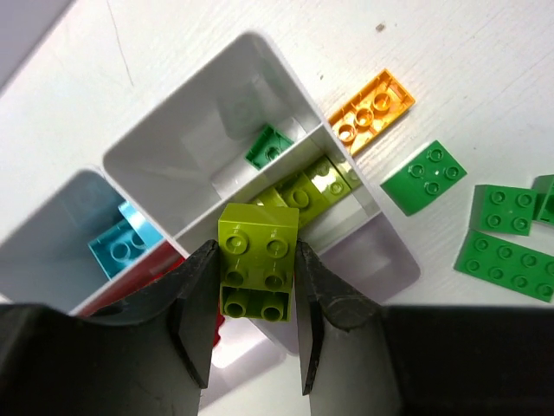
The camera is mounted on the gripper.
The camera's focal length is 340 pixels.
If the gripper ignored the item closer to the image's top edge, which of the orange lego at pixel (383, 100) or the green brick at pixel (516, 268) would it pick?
The green brick.
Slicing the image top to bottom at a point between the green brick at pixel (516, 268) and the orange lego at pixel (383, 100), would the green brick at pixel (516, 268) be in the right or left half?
Right.
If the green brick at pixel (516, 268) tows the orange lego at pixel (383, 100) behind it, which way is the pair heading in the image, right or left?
Right.
